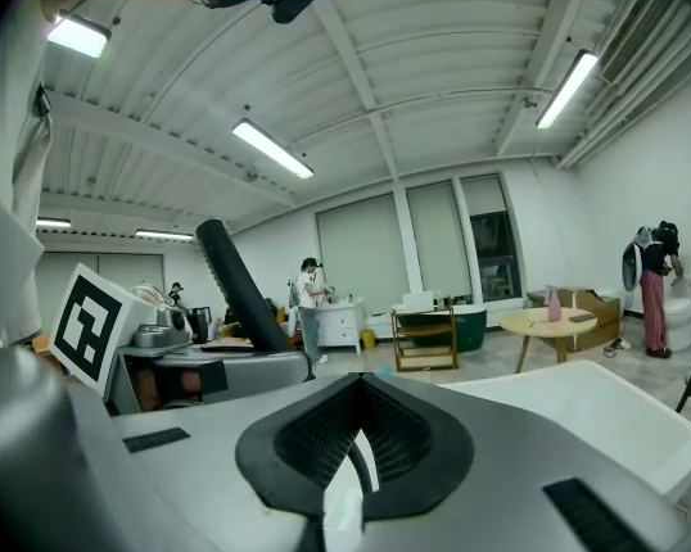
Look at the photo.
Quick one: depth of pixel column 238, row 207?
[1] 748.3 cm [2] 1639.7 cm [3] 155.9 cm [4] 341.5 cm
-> [4]
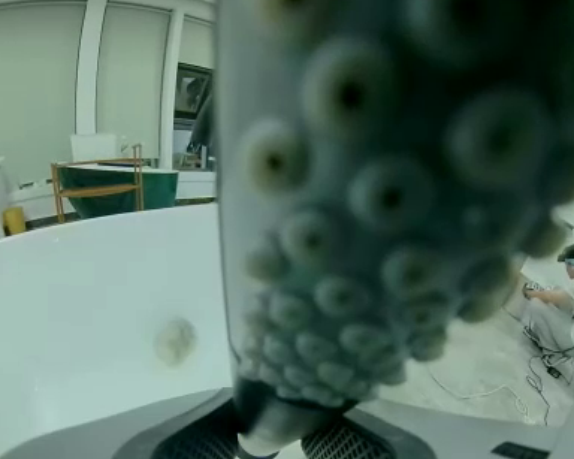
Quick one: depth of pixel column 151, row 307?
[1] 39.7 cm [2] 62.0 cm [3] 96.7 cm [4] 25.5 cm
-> [2]
